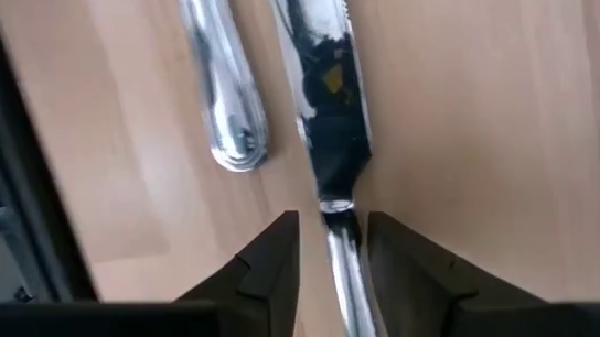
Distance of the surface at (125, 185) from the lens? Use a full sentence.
The distance between the lens and the surface at (125, 185) is 5.4 inches.

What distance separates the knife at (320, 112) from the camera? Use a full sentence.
As far as I can tell, the knife at (320, 112) is 3.8 inches from the camera.

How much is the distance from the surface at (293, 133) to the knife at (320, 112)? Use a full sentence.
The distance from the surface at (293, 133) to the knife at (320, 112) is 0.6 inches.

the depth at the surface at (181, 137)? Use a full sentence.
Seen from the camera, the surface at (181, 137) lies at a depth of 4.9 inches.

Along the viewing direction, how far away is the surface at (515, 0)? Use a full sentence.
The z-distance from the camera to the surface at (515, 0) is 3.5 inches.

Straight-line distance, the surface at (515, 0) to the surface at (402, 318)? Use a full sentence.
The real-world distance between the surface at (515, 0) and the surface at (402, 318) is approximately 3.2 inches.

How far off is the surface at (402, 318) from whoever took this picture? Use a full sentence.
The distance between the lens and the surface at (402, 318) is 3.1 inches.

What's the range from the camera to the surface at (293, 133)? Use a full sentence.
The surface at (293, 133) appears at a camera distance of 4.2 inches.

